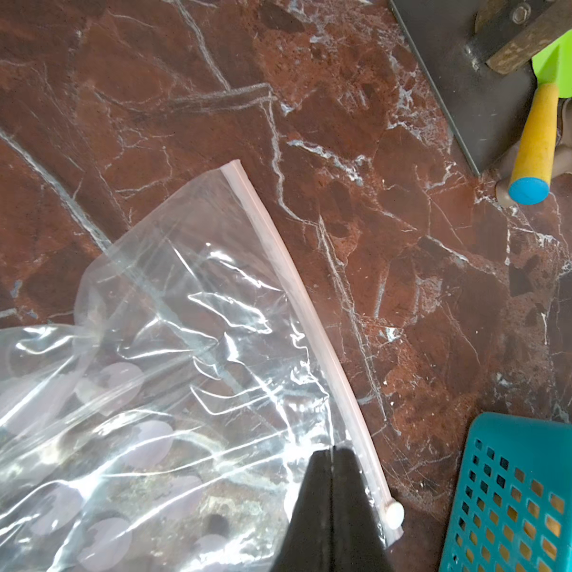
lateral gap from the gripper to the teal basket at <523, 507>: 10.9 centimeters to the right
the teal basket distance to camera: 18.2 centimeters
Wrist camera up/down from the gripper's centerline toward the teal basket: down
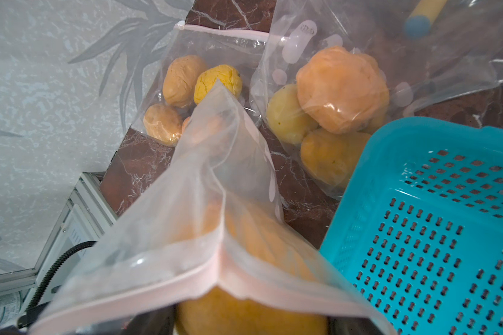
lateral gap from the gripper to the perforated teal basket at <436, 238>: 20.1 centimeters to the right
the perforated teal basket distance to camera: 22.0 centimeters
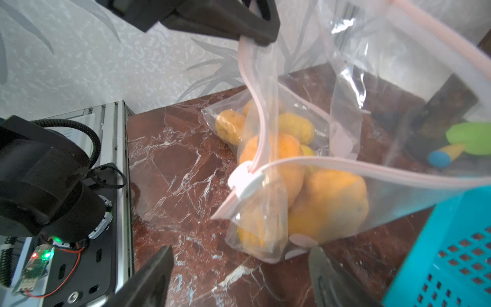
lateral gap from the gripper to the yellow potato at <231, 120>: 1.9 centimeters to the left
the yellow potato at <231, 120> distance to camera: 31.2 centimeters
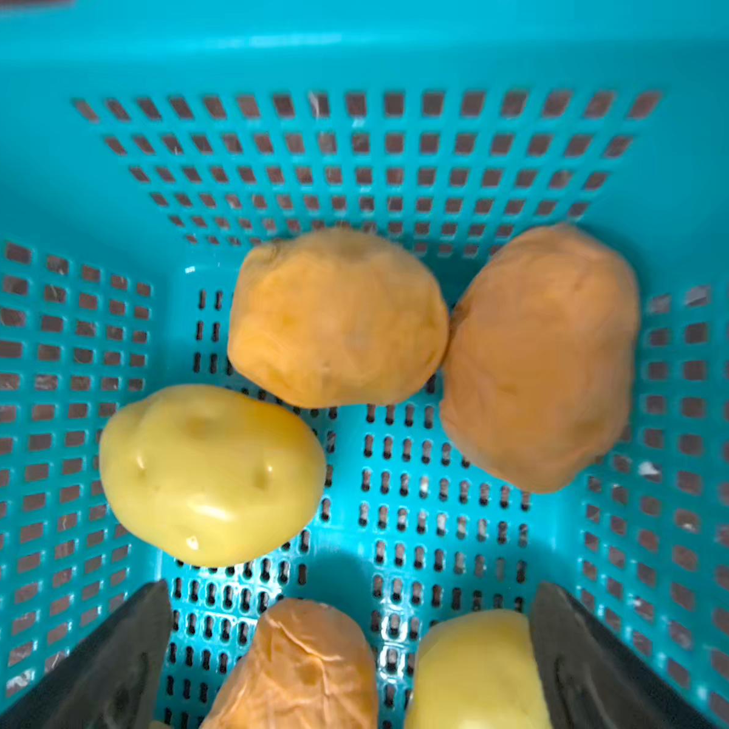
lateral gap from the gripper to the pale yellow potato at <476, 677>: 4.5 centimeters to the right
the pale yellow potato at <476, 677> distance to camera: 14.3 centimeters
